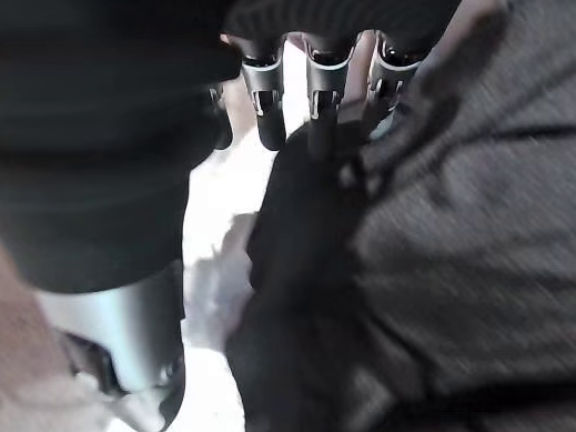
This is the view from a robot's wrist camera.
<question>Which of these is closer to the viewer: point [352, 7] or point [395, 90]?</question>
<answer>Point [352, 7]</answer>
<question>what's the real distance point [1, 223] to point [80, 17]
(in inches)</question>
<answer>1.5 in</answer>
<question>Point [233, 78] — depth (inches)?</question>
<answer>2.5 in</answer>
<question>For this photo, is point [80, 17] or point [181, 210] closer to the camera?</question>
<answer>Point [80, 17]</answer>
<question>From where this photo was taken, how far away is point [417, 9] (inches)?</question>
<answer>2.9 in</answer>
<question>What's the distance from my viewpoint to point [1, 223] (inches)?</question>
<answer>2.3 in</answer>
